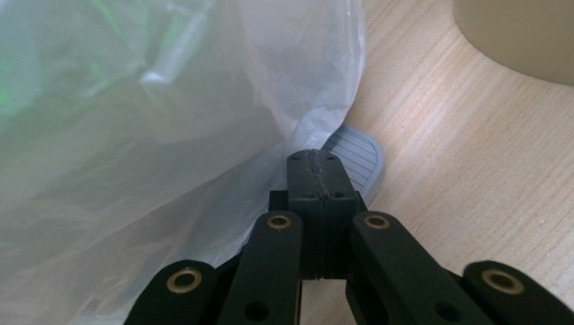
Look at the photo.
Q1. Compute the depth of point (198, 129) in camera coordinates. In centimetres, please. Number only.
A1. 5.5

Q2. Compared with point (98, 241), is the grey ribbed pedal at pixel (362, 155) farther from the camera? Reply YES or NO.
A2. YES.

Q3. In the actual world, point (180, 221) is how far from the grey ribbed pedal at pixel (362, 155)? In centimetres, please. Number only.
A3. 7.3

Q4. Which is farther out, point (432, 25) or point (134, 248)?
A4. point (432, 25)

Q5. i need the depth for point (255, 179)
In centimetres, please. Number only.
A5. 9.2

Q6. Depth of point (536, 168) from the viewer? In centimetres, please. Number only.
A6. 10.5

